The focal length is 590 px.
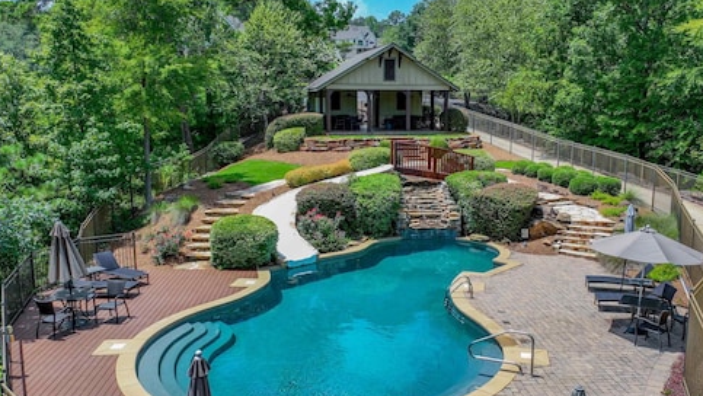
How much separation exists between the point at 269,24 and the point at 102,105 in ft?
63.2

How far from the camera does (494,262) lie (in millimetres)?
18875

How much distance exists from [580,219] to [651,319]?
8141 mm

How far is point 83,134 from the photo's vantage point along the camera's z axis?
69.5 ft

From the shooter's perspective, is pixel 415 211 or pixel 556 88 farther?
pixel 556 88

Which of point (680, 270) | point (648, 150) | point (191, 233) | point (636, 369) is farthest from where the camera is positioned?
point (648, 150)

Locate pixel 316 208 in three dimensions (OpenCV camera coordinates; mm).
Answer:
(-1235, 397, 21203)

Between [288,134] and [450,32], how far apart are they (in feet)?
95.7

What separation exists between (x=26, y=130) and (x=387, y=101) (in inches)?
982

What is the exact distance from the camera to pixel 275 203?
75.8ft

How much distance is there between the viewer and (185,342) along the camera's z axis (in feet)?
42.0

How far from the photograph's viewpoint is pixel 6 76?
22.1m

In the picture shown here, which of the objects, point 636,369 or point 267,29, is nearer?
point 636,369

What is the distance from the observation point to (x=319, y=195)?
21302 mm

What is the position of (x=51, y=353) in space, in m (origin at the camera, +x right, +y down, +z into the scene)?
(-5.93, 3.08, 11.94)

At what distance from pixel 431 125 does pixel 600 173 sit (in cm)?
1701

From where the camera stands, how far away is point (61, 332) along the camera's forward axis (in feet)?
42.6

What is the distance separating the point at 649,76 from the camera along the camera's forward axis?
31190 mm

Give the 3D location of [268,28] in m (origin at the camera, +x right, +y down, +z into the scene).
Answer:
(-5.23, -10.77, 38.03)

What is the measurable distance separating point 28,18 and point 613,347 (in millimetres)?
57705

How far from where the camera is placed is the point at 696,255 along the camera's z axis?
11.6 m

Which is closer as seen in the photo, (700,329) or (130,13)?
(700,329)

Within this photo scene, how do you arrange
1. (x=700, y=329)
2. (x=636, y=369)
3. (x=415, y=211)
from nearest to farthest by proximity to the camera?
1. (x=700, y=329)
2. (x=636, y=369)
3. (x=415, y=211)
